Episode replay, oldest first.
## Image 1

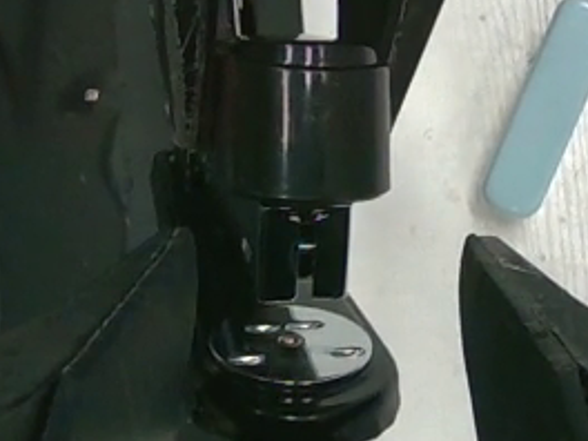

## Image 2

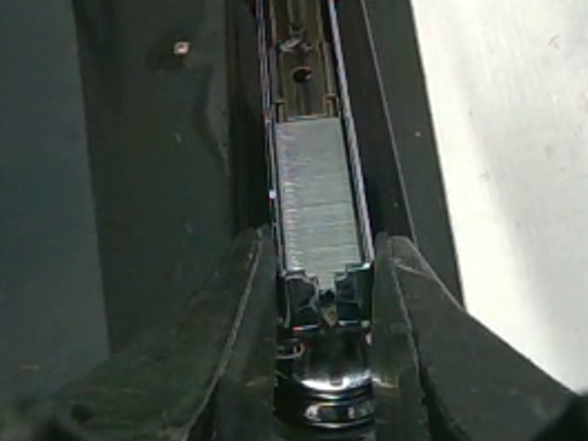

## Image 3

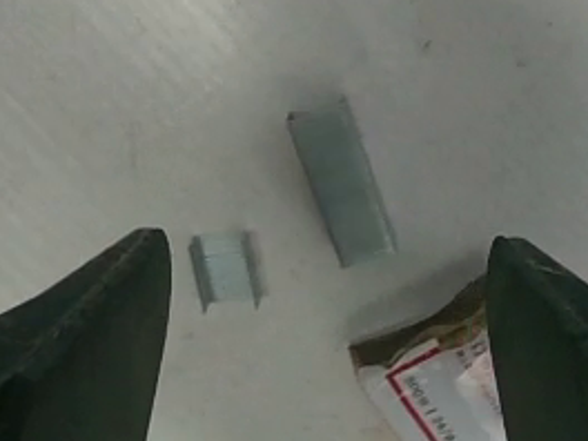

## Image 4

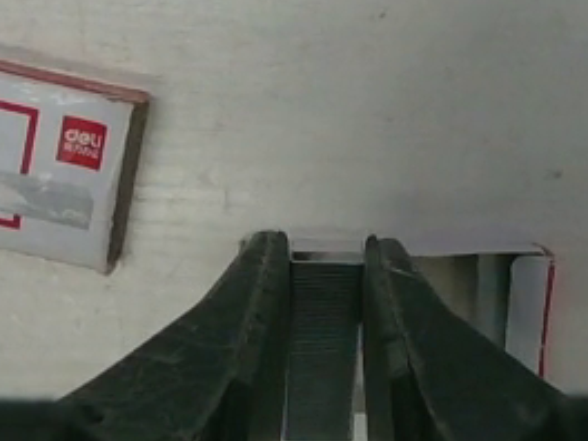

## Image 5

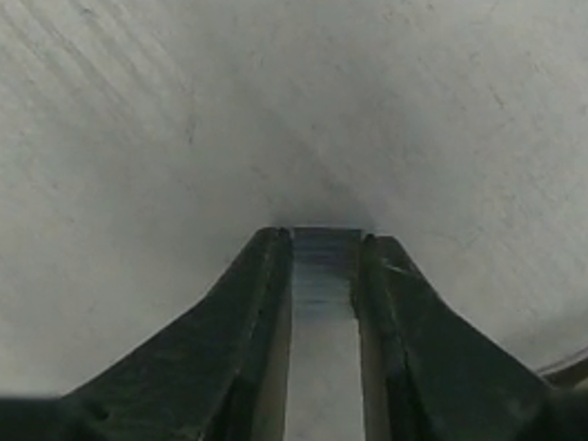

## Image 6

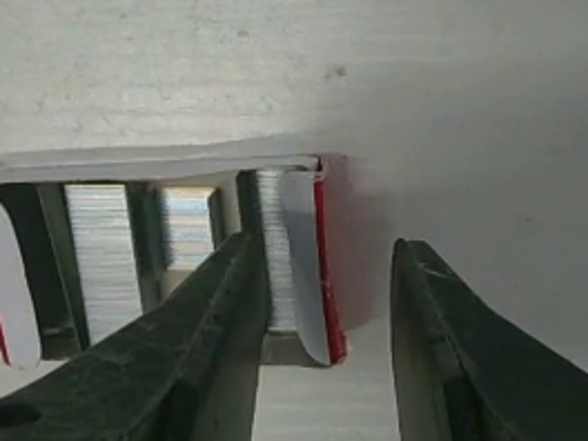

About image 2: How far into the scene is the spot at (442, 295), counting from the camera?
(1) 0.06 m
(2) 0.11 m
(2)
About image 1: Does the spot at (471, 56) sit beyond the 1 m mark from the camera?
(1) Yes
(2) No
(2)
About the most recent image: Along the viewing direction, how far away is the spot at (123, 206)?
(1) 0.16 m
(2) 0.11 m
(1)
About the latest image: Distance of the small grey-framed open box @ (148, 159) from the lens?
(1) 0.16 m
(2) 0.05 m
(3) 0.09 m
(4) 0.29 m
(1)
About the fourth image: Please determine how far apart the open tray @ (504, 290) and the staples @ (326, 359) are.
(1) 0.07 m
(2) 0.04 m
(1)
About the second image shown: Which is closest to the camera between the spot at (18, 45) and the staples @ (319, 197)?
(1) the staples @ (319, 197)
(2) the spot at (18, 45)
(1)
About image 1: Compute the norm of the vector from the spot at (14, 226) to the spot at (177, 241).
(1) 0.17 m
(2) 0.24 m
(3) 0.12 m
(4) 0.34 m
(4)
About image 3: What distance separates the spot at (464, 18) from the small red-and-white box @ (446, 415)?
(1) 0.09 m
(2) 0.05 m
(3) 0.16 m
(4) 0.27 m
(1)
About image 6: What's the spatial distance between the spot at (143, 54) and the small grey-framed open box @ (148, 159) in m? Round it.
0.02 m
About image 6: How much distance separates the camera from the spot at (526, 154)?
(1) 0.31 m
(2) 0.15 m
(2)
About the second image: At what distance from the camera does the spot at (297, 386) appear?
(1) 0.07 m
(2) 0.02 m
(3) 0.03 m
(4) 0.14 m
(4)
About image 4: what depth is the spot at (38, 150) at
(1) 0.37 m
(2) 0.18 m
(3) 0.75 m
(2)
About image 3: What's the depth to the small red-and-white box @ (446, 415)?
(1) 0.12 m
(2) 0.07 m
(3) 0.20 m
(3)
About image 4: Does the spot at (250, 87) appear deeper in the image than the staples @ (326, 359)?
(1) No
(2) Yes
(2)
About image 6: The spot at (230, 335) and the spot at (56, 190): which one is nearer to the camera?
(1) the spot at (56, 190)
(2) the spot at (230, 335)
(2)
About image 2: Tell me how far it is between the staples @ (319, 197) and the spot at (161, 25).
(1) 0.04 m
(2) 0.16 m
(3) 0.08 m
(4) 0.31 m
(4)
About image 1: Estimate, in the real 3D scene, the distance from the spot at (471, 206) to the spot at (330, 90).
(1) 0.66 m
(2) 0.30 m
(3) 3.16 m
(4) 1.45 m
(2)
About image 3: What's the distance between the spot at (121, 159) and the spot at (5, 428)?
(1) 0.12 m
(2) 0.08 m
(1)
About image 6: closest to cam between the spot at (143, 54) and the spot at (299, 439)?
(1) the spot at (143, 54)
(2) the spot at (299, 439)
(1)
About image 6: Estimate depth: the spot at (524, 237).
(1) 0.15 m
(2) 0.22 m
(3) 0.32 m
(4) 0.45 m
(1)
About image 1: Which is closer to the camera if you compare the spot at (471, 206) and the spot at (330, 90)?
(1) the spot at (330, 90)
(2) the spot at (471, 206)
(1)
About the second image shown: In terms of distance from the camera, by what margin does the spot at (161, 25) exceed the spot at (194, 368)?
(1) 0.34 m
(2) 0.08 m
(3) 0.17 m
(1)
